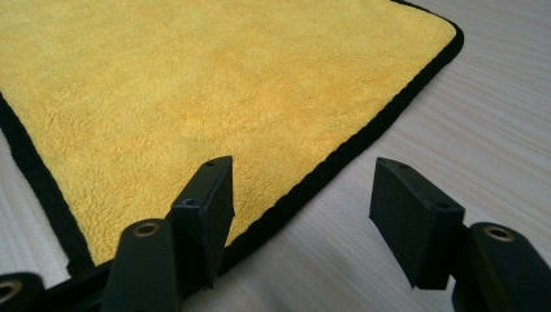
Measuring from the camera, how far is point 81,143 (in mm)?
150

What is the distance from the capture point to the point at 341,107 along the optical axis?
6.69 inches

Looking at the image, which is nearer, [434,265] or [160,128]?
[434,265]

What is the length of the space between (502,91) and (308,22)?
0.144 meters

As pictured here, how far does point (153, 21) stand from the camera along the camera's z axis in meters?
0.221

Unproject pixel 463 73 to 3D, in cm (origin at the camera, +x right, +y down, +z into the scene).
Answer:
(13.1, -5.7, 19.5)

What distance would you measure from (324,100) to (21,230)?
165 millimetres

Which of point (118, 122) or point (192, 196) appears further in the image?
point (118, 122)

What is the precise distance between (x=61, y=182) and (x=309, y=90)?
0.143 m

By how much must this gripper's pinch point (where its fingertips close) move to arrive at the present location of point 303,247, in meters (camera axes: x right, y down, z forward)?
(0.003, 0.033, 0.010)

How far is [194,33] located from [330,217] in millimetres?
170

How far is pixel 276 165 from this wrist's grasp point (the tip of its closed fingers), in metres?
0.032

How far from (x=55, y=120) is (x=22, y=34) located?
0.108 metres

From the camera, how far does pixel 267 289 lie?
11.2 cm

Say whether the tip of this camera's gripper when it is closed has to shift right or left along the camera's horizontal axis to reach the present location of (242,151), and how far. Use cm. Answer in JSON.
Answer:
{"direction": "left", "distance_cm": 2.6}

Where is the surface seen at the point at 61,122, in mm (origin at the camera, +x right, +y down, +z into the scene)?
(-120, -19, 158)

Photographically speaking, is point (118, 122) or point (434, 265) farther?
point (118, 122)

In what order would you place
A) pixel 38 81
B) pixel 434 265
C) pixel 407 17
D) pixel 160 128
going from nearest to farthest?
1. pixel 434 265
2. pixel 160 128
3. pixel 38 81
4. pixel 407 17

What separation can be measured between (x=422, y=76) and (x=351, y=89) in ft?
0.173

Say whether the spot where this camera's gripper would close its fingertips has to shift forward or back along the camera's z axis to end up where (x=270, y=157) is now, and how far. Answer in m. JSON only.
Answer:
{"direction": "forward", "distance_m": 0.034}

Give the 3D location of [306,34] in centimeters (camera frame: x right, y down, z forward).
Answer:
(2.4, -9.2, 21.5)

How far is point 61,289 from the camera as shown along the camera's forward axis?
58 millimetres

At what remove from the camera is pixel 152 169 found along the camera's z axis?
14.0cm

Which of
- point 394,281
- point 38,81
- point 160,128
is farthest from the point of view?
point 38,81

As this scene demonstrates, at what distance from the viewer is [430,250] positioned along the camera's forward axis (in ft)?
0.227

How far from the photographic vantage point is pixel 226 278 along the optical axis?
0.114 metres

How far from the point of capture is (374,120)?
0.165 m
